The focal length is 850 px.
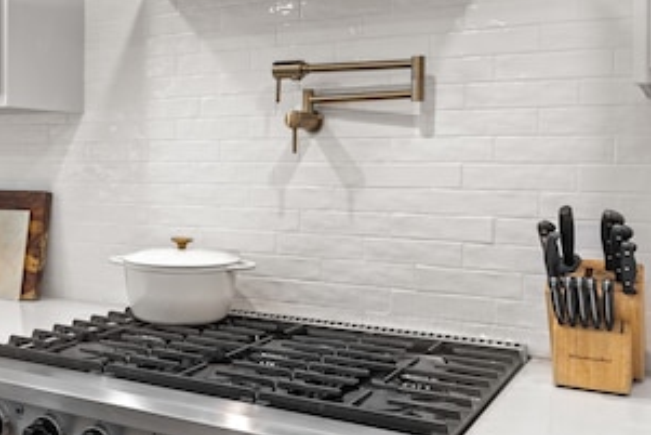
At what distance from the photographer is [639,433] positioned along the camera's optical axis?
143 cm

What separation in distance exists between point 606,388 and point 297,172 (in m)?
0.87

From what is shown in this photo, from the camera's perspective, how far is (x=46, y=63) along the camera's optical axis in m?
2.27

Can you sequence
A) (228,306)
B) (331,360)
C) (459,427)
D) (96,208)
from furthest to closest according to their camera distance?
(96,208)
(228,306)
(331,360)
(459,427)

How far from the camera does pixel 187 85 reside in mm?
2277

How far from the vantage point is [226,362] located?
1.71 meters

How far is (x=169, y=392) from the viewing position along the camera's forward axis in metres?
1.50

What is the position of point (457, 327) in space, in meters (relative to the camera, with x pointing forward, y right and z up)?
(2.00, 0.29, -0.25)

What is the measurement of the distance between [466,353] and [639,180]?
0.49 meters

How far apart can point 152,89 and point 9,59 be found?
40 centimetres

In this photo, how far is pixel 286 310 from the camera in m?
2.18

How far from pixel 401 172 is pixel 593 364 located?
0.62 metres

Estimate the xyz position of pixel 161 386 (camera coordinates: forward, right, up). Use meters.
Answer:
(1.53, -0.30, -0.31)

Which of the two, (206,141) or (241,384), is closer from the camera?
(241,384)

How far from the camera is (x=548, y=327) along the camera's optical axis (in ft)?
6.10

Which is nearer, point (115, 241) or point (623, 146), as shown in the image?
point (623, 146)

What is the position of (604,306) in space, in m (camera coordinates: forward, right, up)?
(1.60, 0.48, -0.15)

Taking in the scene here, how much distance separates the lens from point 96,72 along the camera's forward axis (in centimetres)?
240

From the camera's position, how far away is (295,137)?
2.11m

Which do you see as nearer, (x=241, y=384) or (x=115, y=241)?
(x=241, y=384)

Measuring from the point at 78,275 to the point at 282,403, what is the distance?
1.23m

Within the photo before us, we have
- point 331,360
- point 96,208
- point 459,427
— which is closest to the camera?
point 459,427

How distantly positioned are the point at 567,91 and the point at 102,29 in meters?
1.29
